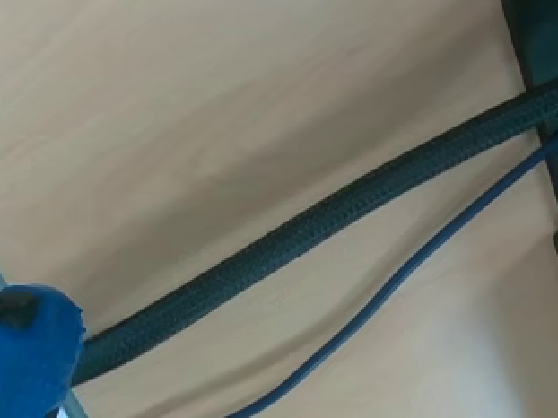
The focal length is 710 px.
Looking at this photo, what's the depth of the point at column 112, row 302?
29.5 centimeters.
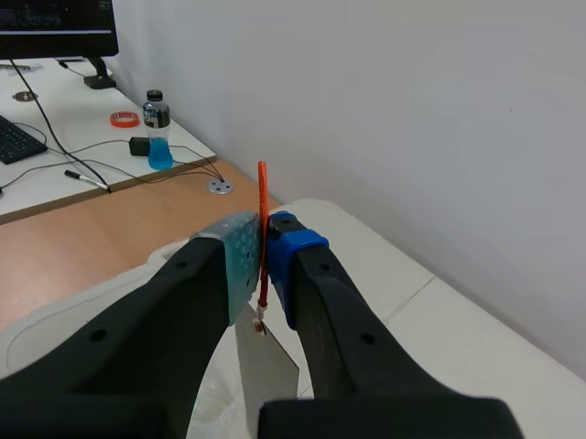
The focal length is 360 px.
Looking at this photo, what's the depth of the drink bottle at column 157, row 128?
97.6 centimeters.
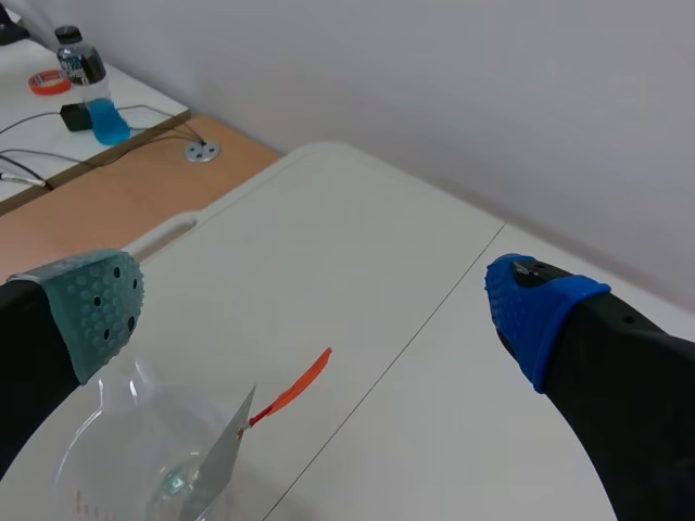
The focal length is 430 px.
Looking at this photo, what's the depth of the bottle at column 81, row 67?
76.8 centimeters.
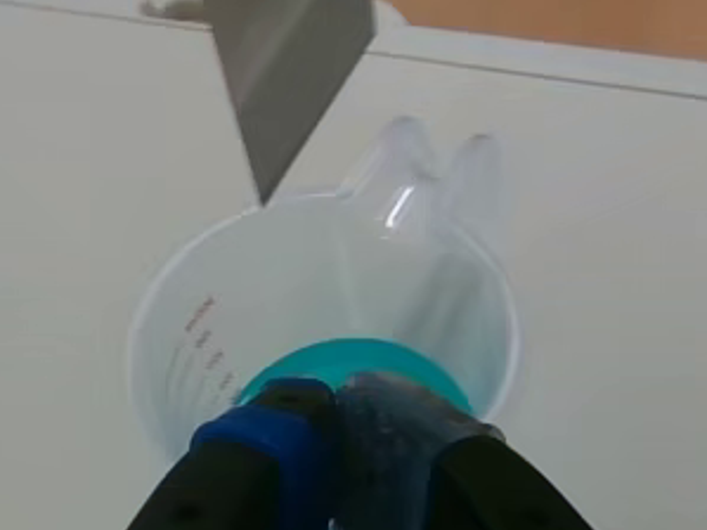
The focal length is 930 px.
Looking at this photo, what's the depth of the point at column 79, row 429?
31.8 centimeters.
